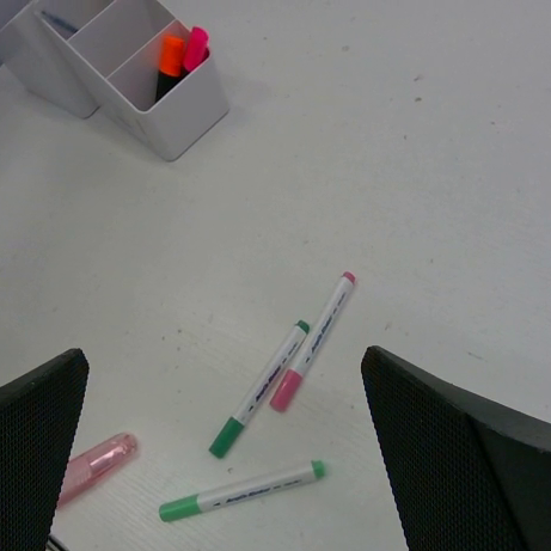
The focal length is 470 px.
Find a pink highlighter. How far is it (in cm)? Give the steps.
Location: (87, 469)
Opposite edges: (84, 453), (100, 478)
Span in pixels = √((100 - 84)² + (478 - 453)²) = 30 px
Actual span ≈ 2.3 cm
Distance = focal length × actual span / span in pixels = 470 × 2.3 / 30 = 36.0 cm
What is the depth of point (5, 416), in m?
0.096
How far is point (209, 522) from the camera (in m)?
0.331
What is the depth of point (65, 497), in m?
0.360
